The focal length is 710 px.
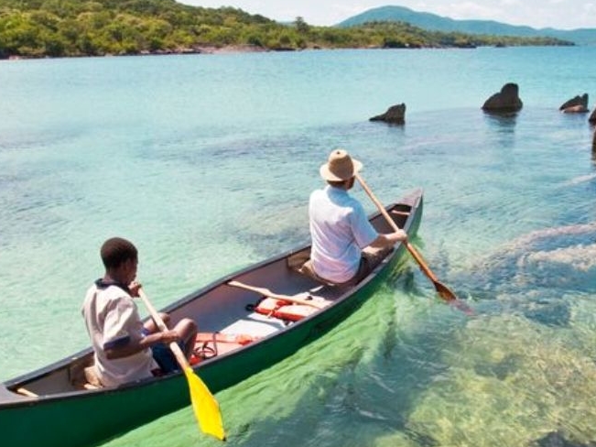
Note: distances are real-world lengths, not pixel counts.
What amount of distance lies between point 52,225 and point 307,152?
12220 mm

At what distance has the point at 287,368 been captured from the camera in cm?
992

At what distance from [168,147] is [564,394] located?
2363 cm

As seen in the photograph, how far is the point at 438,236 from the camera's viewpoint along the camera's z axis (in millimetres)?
16187

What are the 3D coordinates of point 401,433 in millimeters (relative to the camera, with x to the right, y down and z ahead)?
(1233, 2496, 8248)

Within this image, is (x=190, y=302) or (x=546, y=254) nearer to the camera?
(x=190, y=302)

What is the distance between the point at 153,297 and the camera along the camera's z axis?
507 inches

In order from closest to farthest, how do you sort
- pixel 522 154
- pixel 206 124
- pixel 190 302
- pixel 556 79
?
pixel 190 302 < pixel 522 154 < pixel 206 124 < pixel 556 79

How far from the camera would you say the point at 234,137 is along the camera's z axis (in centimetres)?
3256

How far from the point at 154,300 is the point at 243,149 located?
669 inches

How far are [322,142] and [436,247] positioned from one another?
1593 cm

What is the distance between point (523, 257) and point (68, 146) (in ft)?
72.8

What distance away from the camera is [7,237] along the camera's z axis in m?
17.0

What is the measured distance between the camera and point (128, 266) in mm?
7011

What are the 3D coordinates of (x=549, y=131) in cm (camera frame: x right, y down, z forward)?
(1203, -439, 3309)

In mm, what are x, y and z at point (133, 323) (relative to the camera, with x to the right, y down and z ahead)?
(-1603, 987, 7048)

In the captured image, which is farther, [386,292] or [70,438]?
[386,292]

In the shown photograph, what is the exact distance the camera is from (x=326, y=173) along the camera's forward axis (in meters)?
9.96

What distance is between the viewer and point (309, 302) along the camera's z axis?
10280 millimetres

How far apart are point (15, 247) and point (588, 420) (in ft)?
41.6

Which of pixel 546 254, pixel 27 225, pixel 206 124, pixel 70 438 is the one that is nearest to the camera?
pixel 70 438

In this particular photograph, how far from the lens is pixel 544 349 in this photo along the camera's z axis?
10.1 metres
